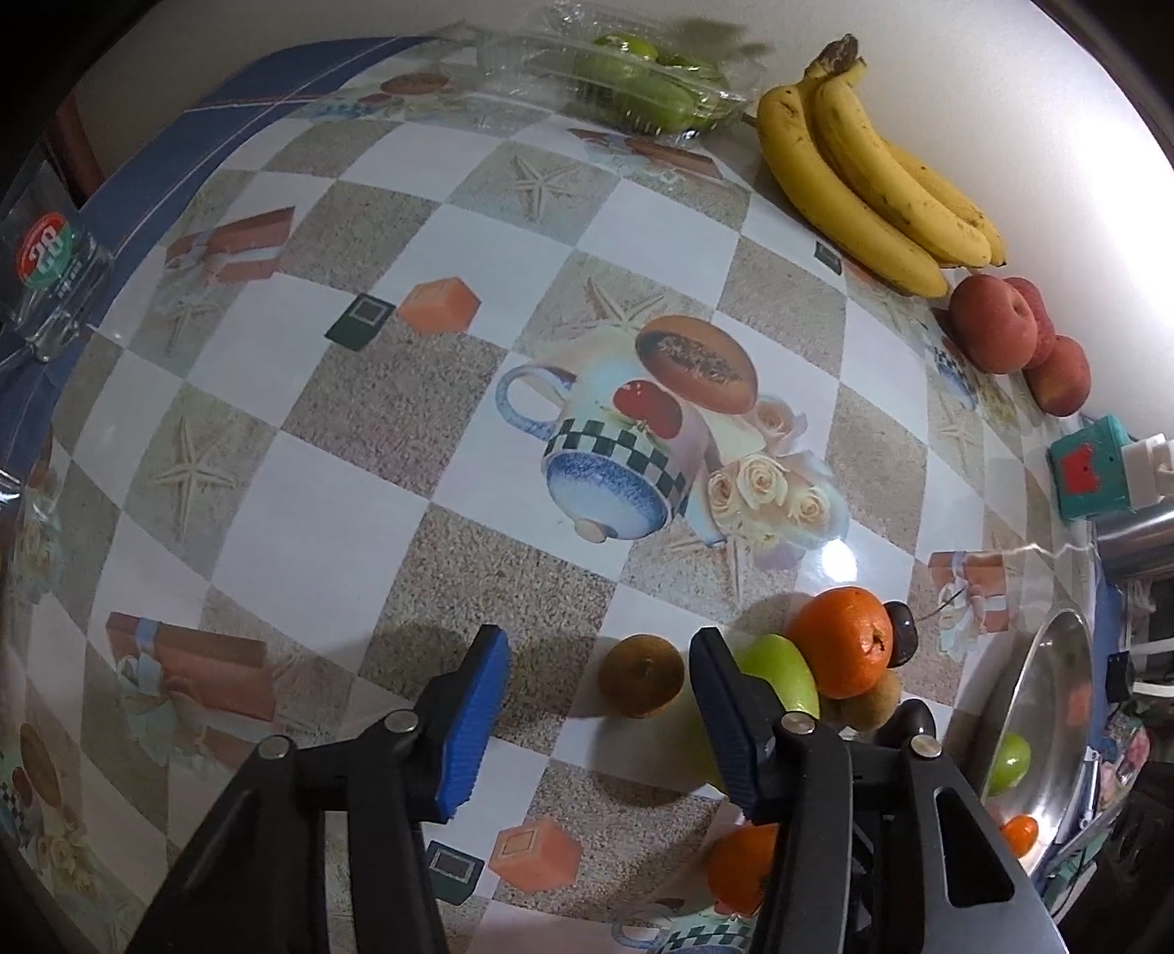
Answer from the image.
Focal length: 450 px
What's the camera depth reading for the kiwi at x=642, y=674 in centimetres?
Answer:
12.1 cm
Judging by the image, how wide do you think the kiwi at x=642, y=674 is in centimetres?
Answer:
2.6 cm
